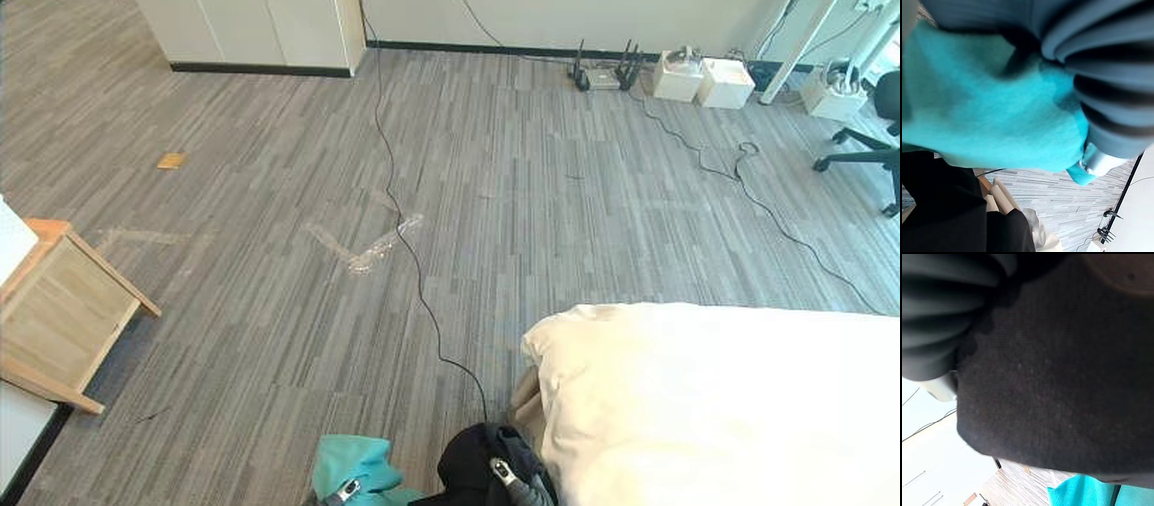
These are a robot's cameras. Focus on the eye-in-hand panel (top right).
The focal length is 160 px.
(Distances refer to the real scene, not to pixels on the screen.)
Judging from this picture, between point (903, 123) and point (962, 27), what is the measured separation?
52mm

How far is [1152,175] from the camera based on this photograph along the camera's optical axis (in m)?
1.51

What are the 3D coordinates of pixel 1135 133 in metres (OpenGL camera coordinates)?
(0.044, -0.003, -0.061)

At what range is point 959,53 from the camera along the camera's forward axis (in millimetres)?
66

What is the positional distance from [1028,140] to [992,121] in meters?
0.02

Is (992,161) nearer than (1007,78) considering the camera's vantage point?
No

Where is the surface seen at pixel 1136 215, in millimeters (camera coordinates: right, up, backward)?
(1115, -917, -1506)

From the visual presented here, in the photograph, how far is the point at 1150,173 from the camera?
60.44 inches

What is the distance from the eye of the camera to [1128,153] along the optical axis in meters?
0.07

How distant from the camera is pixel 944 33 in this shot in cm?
6.5

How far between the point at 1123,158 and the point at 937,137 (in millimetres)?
95

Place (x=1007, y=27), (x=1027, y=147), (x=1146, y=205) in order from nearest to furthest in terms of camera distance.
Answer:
(x=1007, y=27)
(x=1027, y=147)
(x=1146, y=205)

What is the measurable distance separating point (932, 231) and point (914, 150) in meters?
0.07

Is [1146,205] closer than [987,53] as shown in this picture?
No

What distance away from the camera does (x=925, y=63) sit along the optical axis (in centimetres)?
6.8

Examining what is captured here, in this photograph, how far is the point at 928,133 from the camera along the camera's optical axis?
0.08 metres

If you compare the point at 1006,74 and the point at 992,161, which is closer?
the point at 1006,74

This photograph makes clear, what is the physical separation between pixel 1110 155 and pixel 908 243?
0.476ft

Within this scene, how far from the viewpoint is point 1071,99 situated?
2.85 inches

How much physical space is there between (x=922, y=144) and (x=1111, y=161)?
101mm

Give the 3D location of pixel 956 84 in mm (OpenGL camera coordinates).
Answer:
(-30, 17, -69)

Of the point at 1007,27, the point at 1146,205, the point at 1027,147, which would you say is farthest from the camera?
the point at 1146,205

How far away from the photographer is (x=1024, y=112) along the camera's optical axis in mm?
72
